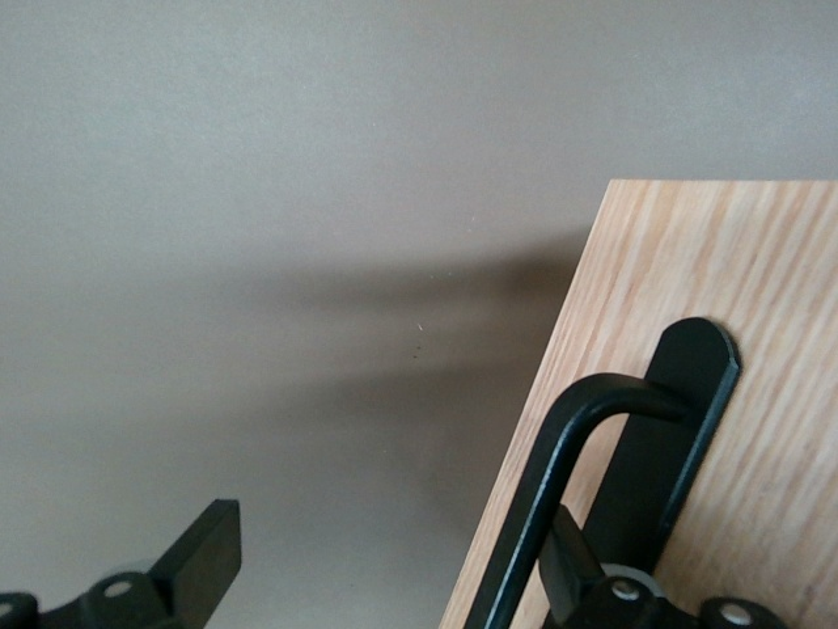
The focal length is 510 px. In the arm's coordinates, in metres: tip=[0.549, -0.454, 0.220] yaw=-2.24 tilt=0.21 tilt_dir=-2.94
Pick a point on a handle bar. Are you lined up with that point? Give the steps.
Handle bar: at (537, 513)
Going straight down, the gripper lands at: (354, 305)
Offset right in the picture ≈ 0.036 m
Offset up in the picture ≈ 0.012 m (as if seen from straight overhead; perspective puts the point's pixel below the landing spot)
Picture right, in the arm's axes = (cos(yaw), sin(yaw)) = (cos(-2.24), sin(-2.24)) = (-0.620, -0.784)
Picture up, in the arm's axes = (-sin(yaw), cos(yaw)) = (0.784, -0.620)
Move = offset right × picture right + offset up × picture up = 0.036 × (-0.620, -0.784) + 0.012 × (0.784, -0.620) = (-0.013, -0.036) m
New position = tip + move = (0.549, -0.454) + (-0.013, -0.036) = (0.536, -0.490) m
Length of the move = √((-0.013)² + (-0.036)²) = 0.038 m
Lined up (within 0.02 m)? 0.038 ≥ 0.02, so no
